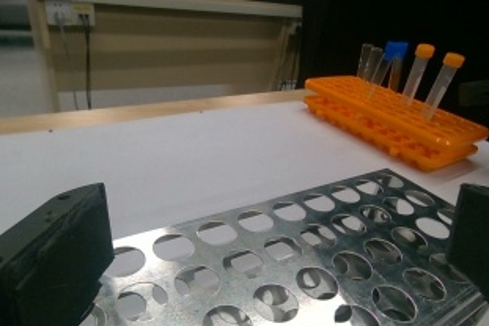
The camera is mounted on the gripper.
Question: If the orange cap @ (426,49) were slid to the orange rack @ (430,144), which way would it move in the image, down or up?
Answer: down

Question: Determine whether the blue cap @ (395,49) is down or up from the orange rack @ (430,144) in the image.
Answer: up

